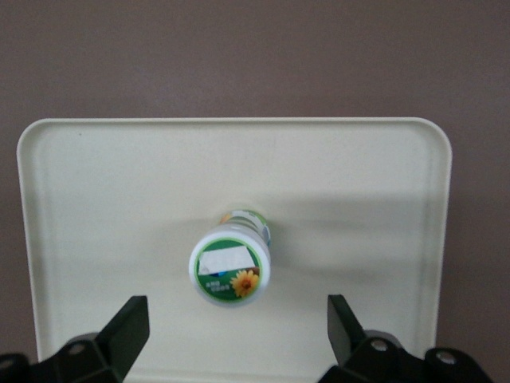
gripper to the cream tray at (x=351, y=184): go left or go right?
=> right
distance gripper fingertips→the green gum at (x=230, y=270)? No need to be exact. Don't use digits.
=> fifty millimetres
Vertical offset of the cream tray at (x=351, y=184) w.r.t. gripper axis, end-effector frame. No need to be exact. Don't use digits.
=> forty-four millimetres up
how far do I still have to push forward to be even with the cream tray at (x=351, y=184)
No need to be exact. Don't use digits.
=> one hundred thirty millimetres
